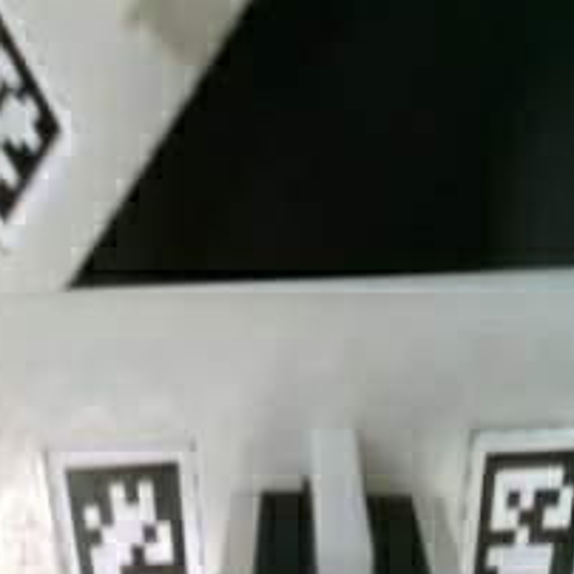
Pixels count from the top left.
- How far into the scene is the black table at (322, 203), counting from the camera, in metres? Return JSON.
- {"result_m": 0.119}
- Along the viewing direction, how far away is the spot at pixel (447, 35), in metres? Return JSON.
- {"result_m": 0.111}
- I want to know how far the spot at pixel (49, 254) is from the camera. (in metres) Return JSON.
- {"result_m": 0.108}
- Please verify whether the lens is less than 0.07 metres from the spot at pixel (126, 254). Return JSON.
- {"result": false}
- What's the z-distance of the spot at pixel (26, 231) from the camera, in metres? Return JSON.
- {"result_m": 0.107}
